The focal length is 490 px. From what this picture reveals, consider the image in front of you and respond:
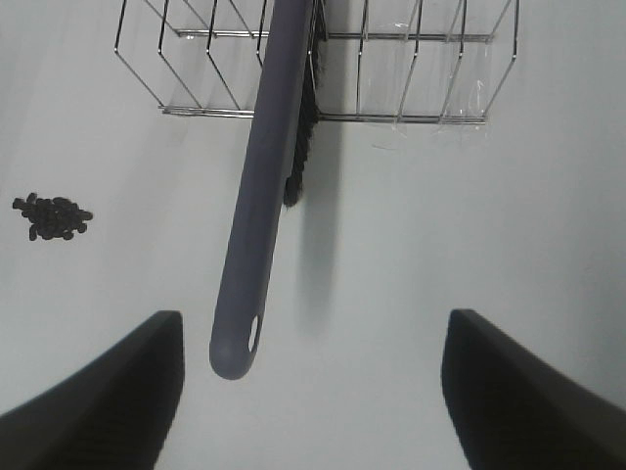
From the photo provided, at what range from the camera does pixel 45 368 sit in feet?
1.464

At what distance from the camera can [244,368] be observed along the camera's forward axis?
0.984 feet

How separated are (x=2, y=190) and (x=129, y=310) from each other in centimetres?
17.5

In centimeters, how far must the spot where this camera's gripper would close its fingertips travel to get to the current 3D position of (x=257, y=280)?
18.7

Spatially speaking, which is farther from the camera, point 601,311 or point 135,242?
point 135,242

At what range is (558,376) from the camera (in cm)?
8.8

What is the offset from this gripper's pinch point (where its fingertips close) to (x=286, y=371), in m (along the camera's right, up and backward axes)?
(-0.024, -0.102, -0.303)

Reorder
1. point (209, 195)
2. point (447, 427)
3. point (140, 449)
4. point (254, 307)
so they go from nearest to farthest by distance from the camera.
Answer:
point (140, 449) → point (254, 307) → point (447, 427) → point (209, 195)

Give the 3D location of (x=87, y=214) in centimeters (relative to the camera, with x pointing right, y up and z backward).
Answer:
(-21.2, 0.2, -46.3)

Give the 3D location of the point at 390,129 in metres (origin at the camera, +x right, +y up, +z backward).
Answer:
(0.071, 0.080, -0.447)

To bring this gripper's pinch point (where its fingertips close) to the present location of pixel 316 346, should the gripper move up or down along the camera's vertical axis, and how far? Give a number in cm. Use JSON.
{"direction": "down", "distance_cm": 8.0}

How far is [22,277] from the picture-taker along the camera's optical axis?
461mm

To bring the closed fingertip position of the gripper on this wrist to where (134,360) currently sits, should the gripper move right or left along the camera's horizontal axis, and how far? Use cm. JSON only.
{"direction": "left", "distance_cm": 3.3}

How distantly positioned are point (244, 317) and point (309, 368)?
14.8 centimetres

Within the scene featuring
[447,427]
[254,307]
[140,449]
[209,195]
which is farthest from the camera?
[209,195]

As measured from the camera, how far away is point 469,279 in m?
0.419

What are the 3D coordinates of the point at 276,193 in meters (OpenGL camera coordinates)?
(-0.024, 0.016, -0.321)

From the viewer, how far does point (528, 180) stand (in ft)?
1.401

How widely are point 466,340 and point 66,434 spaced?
0.077 metres

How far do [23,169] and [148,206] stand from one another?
0.429ft

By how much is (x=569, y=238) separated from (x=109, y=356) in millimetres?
412

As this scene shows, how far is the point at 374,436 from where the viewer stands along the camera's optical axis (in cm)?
40.8

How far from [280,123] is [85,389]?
267 millimetres

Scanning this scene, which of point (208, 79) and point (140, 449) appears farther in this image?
point (208, 79)

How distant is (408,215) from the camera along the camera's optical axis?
43.3 centimetres

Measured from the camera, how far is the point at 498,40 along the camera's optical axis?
1.474 ft
